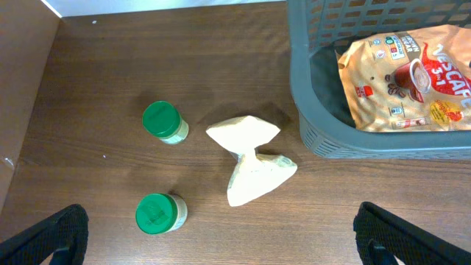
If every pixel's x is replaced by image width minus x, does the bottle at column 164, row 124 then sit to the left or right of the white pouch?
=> Right
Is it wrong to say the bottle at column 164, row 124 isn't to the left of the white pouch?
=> Yes
